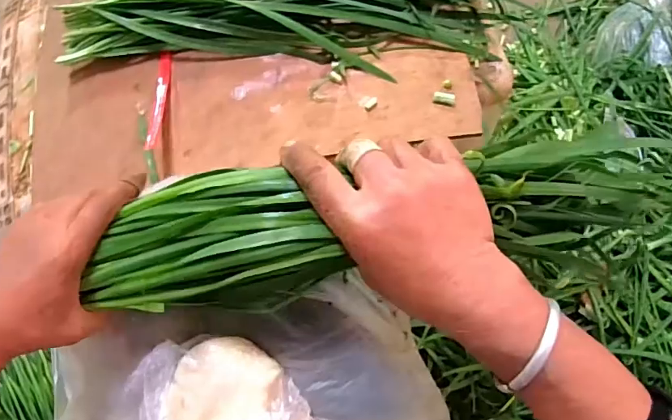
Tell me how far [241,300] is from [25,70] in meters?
0.46

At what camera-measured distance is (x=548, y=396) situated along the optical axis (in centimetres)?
24.1

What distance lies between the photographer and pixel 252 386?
31.5cm

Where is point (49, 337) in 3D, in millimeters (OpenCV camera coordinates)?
(-190, 74, 280)

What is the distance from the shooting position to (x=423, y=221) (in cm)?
24.9

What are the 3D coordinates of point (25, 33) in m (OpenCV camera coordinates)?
(-0.409, -0.258, 0.540)

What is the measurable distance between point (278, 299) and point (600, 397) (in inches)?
8.07

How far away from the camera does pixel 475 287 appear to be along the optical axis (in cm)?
24.7

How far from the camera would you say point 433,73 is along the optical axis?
45.1 cm

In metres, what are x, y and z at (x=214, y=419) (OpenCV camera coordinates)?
(-0.085, 0.141, 0.311)

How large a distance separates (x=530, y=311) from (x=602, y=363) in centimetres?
5.5

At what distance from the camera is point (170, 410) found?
0.32 m

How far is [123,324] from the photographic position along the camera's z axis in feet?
1.12

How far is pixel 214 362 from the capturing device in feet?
1.04

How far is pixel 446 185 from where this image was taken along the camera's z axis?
262 mm
